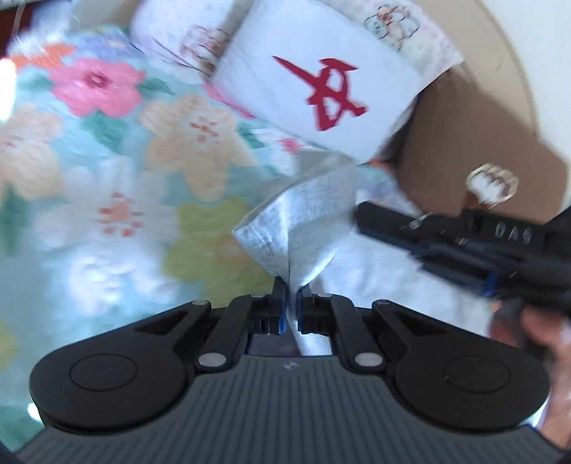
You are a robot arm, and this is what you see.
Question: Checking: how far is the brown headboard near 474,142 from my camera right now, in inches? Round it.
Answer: approx. 18 in

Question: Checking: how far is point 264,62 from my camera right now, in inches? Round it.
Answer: approx. 14 in

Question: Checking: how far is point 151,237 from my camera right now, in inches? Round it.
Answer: approx. 8 in

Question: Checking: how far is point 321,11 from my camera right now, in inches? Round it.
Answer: approx. 13 in

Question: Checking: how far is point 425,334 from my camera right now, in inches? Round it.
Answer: approx. 3 in

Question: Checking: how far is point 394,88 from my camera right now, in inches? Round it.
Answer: approx. 16 in

